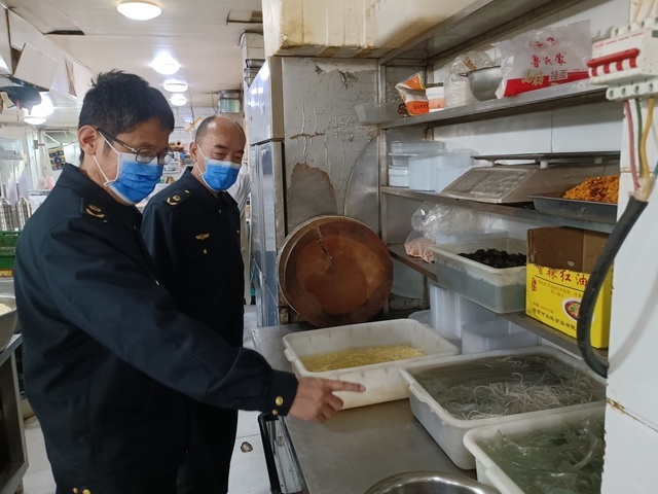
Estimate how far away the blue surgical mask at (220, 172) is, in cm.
154.0
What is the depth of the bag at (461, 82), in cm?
161.5
